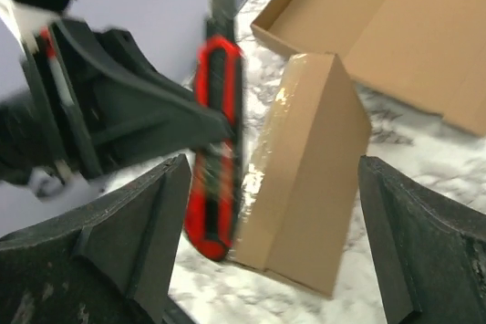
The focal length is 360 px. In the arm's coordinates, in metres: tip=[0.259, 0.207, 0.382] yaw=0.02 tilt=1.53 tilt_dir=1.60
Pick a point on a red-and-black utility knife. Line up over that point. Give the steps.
Red-and-black utility knife: at (213, 204)
Spot straight below the gripper: (404, 312)
Gap right in the picture: about -0.069 m
Gap up in the picture: about 0.019 m
Picture right, in the arm's axes = (cos(yaw), sin(yaw)) = (cos(0.02), sin(0.02)) = (1.000, 0.020)
Picture up, in the arm's axes = (-sin(yaw), cos(yaw)) = (-0.020, 1.000)
Move = gap right * picture right + gap up * picture up = -0.069 * (1.000, 0.020) + 0.019 * (-0.020, 1.000) = (-0.069, 0.018) m
Goal = tip + move = (0.259, 0.207) + (-0.069, 0.018) = (0.190, 0.225) m
Length of the move = sqrt((-0.069)^2 + 0.018^2) = 0.071 m
Lined up already (within 0.02 m)? 0.071 >= 0.02, so no
